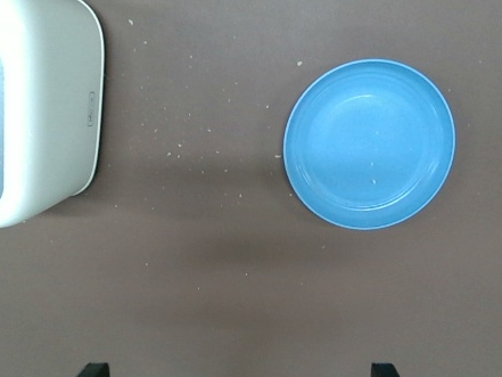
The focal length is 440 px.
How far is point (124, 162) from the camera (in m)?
0.54
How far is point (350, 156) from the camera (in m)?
0.53
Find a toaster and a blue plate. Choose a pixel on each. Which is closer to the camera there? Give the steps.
Toaster: pixel (5, 49), depth ≈ 35.2 cm
Blue plate: pixel (369, 137), depth ≈ 52.4 cm
Compare the depths: 35.2 < 52.4
Closer to the camera: toaster
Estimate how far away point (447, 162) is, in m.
0.51
